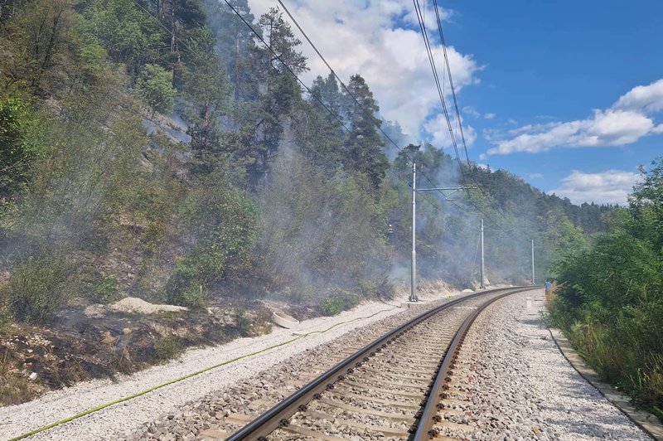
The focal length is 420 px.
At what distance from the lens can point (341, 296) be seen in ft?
74.8

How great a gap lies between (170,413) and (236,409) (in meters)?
0.89

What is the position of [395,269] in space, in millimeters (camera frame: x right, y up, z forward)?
(5679, -4360, 37031)

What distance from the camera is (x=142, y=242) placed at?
1512cm

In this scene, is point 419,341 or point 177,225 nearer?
point 419,341

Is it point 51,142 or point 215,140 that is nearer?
point 51,142

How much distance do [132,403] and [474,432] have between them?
5.20m

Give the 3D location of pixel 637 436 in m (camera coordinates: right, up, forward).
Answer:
(3.89, -2.74, 5.32)

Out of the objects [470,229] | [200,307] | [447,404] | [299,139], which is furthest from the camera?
[470,229]

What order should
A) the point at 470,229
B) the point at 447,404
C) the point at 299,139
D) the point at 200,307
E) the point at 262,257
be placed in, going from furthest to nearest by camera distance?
1. the point at 470,229
2. the point at 299,139
3. the point at 262,257
4. the point at 200,307
5. the point at 447,404

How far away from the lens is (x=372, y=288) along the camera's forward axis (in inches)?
1078

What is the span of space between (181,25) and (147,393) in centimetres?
4208

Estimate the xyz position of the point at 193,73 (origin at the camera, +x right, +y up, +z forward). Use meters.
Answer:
(-10.73, 11.44, 32.56)

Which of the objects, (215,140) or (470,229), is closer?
(215,140)

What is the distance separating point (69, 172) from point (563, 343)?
14.7 metres

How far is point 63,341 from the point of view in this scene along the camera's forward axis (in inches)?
362

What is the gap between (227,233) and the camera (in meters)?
17.1

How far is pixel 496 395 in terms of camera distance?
22.6 feet

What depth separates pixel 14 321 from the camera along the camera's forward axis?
933 cm

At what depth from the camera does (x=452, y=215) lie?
193ft

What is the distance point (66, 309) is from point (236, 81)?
159 ft

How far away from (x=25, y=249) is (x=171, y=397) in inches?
263

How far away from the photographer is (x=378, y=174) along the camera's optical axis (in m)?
45.8
